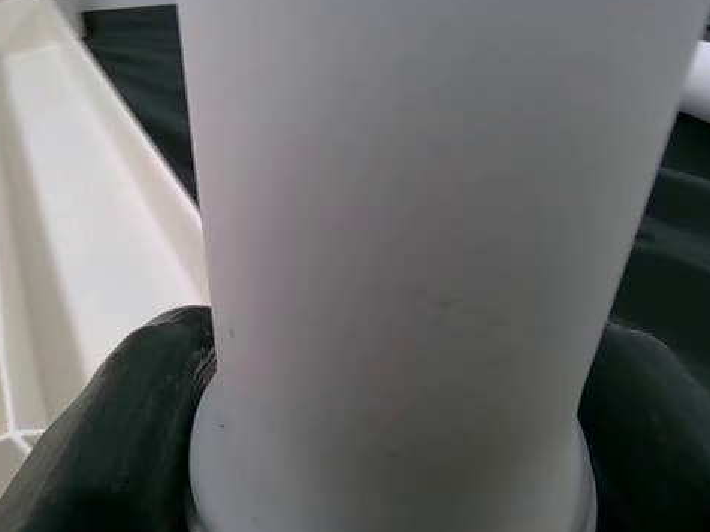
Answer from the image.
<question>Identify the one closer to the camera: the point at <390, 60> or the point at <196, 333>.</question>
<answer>The point at <390, 60></answer>
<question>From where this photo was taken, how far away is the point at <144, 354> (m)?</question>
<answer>0.068 m</answer>
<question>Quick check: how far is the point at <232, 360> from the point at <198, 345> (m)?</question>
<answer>0.016 m</answer>
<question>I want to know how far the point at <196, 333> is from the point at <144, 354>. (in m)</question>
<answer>0.007 m</answer>
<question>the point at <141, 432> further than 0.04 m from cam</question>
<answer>Yes</answer>
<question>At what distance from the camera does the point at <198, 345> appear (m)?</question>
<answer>0.072 m</answer>
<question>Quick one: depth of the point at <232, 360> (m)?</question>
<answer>0.058 m</answer>
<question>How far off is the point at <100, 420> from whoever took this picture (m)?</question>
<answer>0.059 m</answer>
